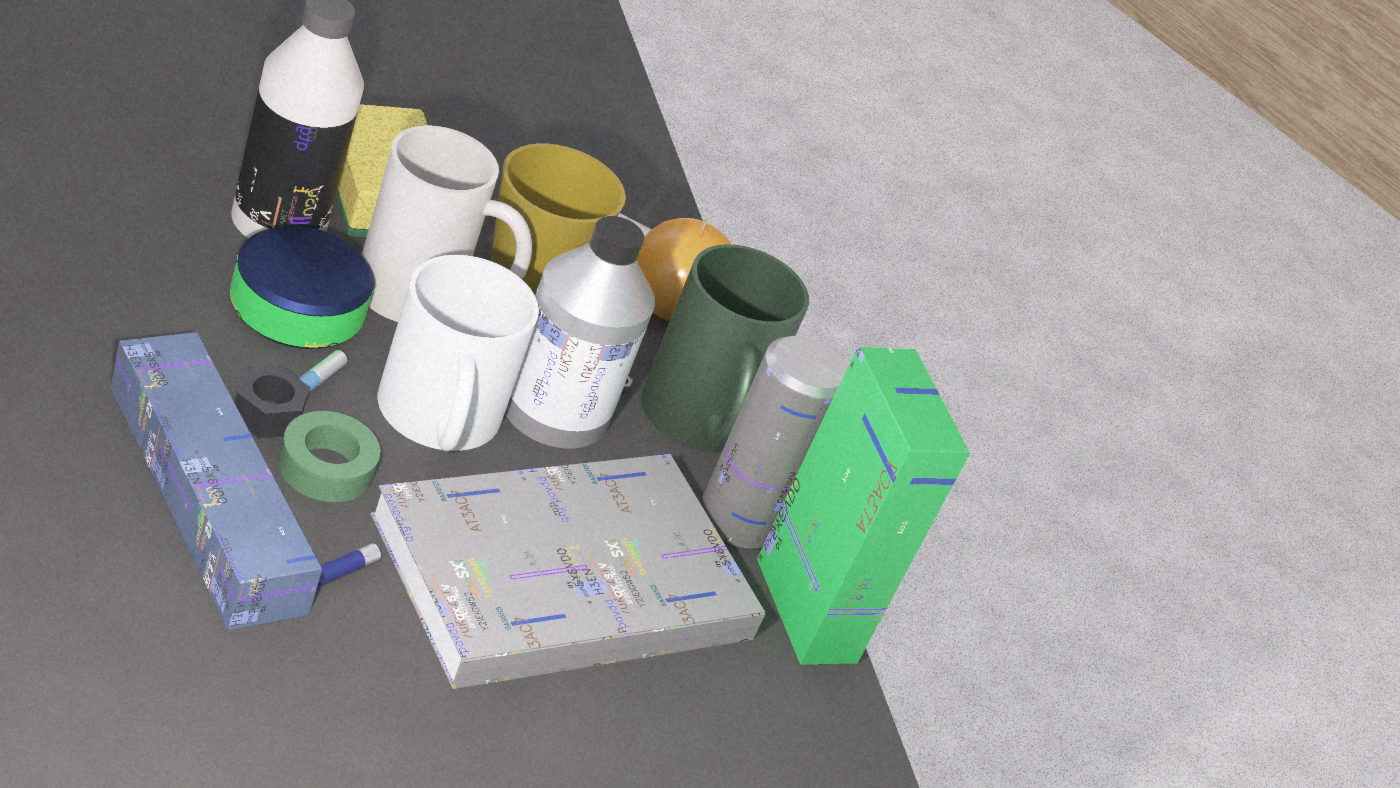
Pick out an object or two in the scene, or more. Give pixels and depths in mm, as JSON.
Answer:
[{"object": "can", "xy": [301, 287], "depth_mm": 1320}, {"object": "nut", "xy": [272, 390], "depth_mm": 1283}]

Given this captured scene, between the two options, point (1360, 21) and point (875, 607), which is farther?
point (1360, 21)

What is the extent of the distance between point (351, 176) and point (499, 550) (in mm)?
327

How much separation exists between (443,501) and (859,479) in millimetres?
238

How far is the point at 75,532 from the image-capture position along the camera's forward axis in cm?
116.6

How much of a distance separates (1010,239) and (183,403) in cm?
193.1

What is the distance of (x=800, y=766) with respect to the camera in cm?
120.4

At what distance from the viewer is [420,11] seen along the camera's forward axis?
166.3 cm

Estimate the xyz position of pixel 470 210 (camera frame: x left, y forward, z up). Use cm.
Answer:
(14.1, 133.4, 11.3)

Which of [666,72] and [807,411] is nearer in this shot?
[807,411]

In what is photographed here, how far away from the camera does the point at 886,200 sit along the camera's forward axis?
2964 mm

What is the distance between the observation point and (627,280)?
128.1cm

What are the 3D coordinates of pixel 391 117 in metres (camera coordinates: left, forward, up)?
(0.210, 1.479, 0.189)

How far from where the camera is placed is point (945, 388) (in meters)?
2.68

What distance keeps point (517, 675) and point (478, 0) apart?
2.287 feet

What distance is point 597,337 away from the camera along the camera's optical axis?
4.207ft

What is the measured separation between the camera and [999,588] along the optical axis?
2.43 metres

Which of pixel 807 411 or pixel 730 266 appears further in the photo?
pixel 730 266
